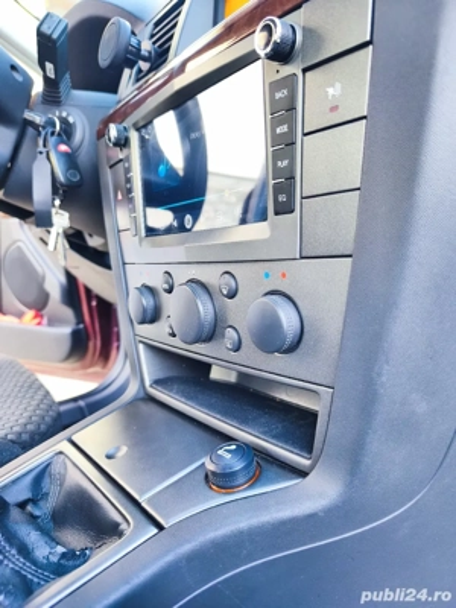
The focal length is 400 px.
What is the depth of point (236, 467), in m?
0.24
